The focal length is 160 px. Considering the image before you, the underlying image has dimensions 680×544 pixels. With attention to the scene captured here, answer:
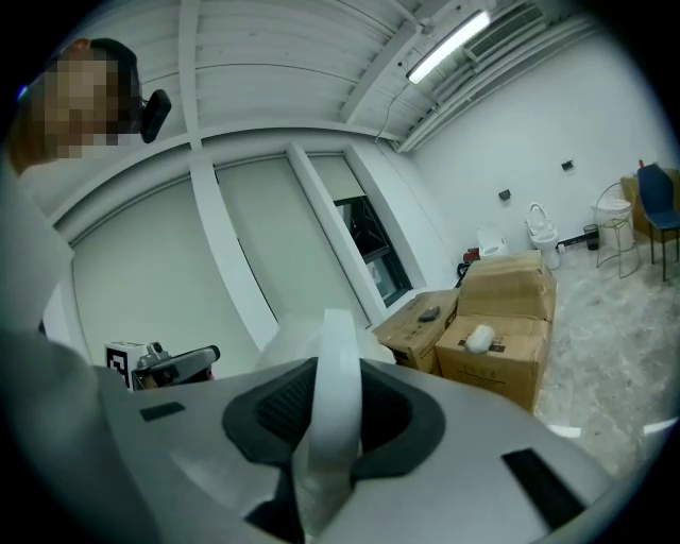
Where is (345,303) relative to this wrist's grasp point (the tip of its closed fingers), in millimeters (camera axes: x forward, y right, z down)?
(1377, 56, 220)

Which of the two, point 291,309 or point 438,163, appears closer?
point 291,309

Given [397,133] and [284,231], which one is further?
[397,133]

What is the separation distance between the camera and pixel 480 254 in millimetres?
1820

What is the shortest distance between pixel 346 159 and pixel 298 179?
863 millimetres

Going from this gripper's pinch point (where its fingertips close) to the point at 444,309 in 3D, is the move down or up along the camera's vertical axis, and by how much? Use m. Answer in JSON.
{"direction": "down", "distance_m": 0.182}

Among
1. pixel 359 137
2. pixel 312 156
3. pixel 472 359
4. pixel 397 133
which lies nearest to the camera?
pixel 472 359

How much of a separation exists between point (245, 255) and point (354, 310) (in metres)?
1.072

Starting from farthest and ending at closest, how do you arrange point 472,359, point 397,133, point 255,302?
point 397,133
point 255,302
point 472,359

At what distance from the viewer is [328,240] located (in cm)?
152.6

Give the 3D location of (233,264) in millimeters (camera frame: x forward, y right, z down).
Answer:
(969, -728, -69)

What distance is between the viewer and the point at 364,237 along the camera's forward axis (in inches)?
80.47

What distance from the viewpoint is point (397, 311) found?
1.301 metres

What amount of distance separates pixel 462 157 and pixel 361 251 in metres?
2.242

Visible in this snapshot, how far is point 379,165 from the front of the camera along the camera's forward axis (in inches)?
74.94

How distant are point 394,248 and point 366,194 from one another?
78.1 cm

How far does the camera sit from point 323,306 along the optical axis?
137.9 centimetres

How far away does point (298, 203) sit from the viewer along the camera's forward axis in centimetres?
144.9

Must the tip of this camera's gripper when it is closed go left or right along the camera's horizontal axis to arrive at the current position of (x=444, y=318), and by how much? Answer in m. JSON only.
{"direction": "right", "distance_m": 0.659}

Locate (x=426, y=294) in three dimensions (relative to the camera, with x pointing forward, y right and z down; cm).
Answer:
(132.2, 76.5, 18.4)

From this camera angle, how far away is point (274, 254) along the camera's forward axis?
1.266m

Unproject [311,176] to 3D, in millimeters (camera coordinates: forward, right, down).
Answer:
(1363, -270, -918)

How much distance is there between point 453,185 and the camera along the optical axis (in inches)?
83.37

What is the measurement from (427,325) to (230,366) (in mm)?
1403

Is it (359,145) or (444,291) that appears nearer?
(444,291)

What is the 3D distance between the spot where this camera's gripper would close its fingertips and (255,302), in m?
1.062

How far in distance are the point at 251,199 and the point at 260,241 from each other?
42.3cm
